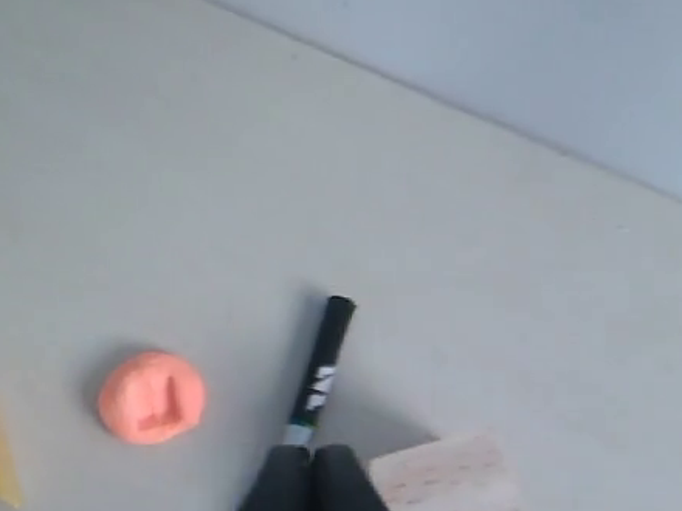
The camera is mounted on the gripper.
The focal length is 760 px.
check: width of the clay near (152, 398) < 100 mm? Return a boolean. true
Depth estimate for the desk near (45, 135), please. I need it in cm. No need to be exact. around 47 cm
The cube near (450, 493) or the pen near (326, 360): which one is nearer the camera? the cube
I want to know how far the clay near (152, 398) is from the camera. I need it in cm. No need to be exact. around 40 cm
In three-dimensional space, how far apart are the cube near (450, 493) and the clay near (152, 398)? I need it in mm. around 159 mm
